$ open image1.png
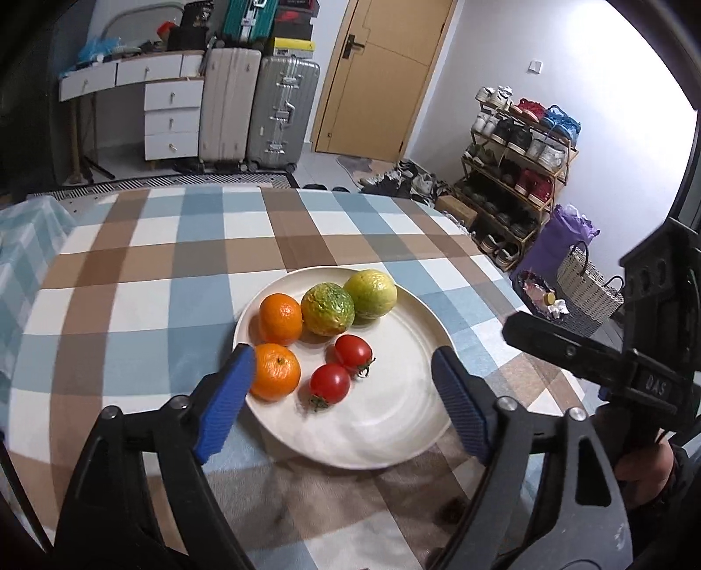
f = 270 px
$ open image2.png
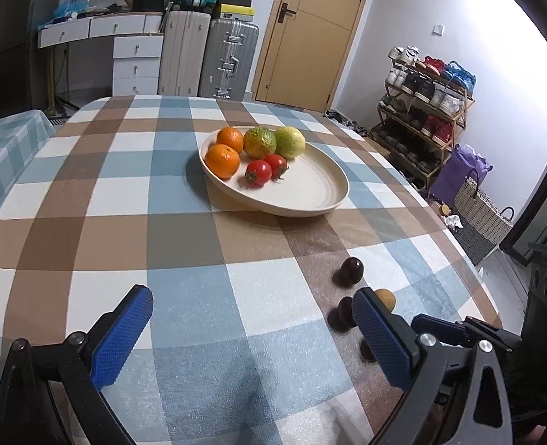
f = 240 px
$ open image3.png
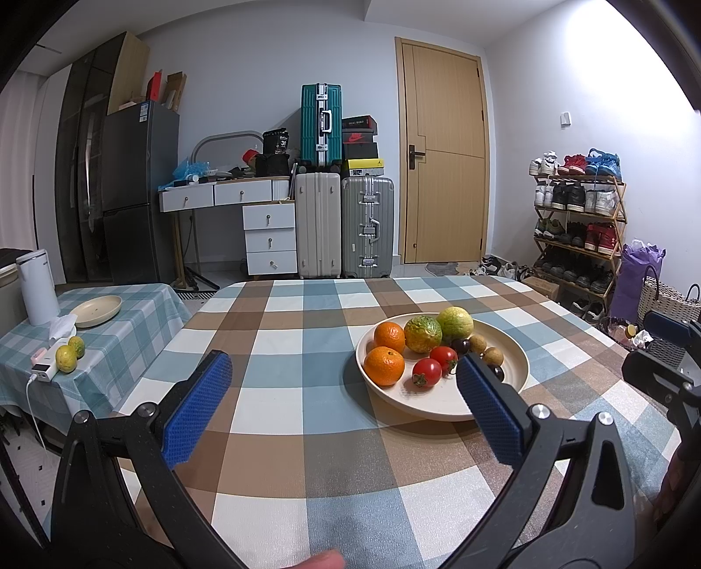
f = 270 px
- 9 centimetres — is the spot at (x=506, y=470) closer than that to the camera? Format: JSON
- {"value": false}
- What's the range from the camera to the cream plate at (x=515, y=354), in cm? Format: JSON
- {"value_cm": 26.3}
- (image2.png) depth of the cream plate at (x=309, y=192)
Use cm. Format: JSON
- {"value_cm": 31.0}
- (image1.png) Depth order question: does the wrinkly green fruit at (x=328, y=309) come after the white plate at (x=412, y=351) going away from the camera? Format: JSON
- {"value": false}
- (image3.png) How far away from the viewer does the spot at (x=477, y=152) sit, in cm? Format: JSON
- {"value_cm": 218.5}
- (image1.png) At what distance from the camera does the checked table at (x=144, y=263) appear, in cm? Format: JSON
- {"value_cm": 24.7}
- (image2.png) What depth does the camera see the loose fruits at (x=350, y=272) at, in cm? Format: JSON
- {"value_cm": 20.8}
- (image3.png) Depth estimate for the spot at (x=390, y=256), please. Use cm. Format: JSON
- {"value_cm": 185.2}
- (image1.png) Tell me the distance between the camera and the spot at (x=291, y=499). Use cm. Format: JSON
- {"value_cm": 13.3}
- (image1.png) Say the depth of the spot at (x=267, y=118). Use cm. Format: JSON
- {"value_cm": 132.0}
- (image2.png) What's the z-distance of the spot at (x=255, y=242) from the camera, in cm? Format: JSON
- {"value_cm": 22.5}
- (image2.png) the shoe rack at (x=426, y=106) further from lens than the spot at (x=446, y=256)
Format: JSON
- {"value": true}
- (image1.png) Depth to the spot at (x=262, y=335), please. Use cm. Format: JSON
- {"value_cm": 20.2}
